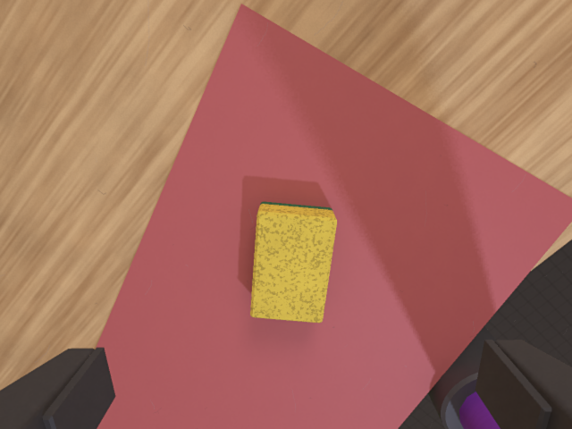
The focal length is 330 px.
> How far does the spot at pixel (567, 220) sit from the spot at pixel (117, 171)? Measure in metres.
about 0.359 meters
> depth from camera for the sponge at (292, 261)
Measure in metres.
about 0.248 meters
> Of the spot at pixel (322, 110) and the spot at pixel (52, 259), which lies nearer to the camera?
the spot at pixel (322, 110)
